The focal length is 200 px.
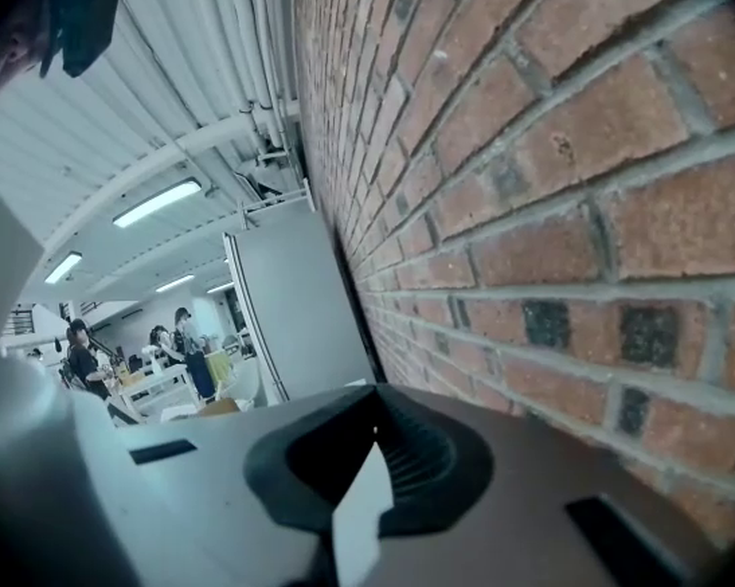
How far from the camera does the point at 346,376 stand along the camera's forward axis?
1.075 meters

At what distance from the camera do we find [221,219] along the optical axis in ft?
10.144

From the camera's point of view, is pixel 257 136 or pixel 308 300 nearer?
pixel 308 300

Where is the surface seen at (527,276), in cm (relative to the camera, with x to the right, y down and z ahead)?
(12.4, -1.3, 13.2)

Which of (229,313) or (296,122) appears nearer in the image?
(296,122)

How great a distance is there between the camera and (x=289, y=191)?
95.85 inches

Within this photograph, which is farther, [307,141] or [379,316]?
[307,141]

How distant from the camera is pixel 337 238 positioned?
121.8cm

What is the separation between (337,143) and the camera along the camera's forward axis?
21.08 inches

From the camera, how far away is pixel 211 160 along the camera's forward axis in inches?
69.41

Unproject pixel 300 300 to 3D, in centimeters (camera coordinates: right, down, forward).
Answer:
(-34.8, 3.6, 103.0)

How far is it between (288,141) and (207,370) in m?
3.510

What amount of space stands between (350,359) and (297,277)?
517 mm

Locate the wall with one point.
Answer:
(593, 206)

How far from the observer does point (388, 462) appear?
0.089 meters

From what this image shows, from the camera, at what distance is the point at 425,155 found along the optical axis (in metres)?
0.199

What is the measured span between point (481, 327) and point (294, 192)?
68.99 inches

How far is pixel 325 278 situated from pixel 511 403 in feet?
3.189
